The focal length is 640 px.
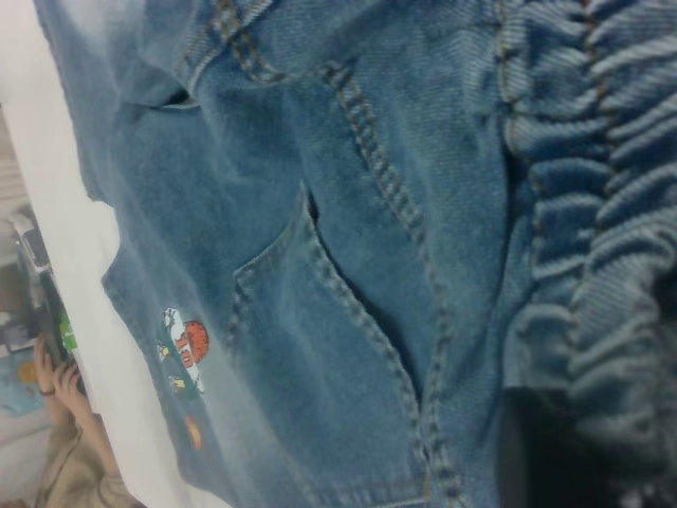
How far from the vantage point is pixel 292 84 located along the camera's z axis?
196mm

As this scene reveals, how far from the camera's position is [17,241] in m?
1.811

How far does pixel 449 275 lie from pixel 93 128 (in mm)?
354

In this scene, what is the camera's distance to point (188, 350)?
15.11 inches

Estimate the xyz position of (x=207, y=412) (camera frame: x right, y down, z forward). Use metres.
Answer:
(-0.083, 0.100, 0.424)

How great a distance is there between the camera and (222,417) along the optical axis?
371 mm

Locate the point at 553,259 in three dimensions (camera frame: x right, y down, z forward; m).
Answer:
(0.043, 0.000, 0.126)

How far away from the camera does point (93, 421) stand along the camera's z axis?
1.907m

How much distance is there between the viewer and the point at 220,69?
184 mm

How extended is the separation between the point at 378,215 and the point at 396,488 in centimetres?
10.1

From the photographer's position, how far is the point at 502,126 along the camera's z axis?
0.128m

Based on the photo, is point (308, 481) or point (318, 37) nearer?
point (318, 37)

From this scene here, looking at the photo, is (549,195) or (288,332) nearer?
(549,195)

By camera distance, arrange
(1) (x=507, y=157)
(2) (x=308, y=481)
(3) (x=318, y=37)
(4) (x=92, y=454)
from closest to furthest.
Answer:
(1) (x=507, y=157) < (3) (x=318, y=37) < (2) (x=308, y=481) < (4) (x=92, y=454)

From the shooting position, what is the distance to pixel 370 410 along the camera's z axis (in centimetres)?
22.7

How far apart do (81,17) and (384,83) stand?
0.301m

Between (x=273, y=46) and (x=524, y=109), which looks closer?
(x=524, y=109)

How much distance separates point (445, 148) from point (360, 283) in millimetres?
69

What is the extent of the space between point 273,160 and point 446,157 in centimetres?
9.0

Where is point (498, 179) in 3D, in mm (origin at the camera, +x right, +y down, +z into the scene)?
(34, -17, 134)

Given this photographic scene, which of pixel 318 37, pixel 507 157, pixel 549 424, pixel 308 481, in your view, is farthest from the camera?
pixel 308 481

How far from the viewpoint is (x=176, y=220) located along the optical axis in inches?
12.79
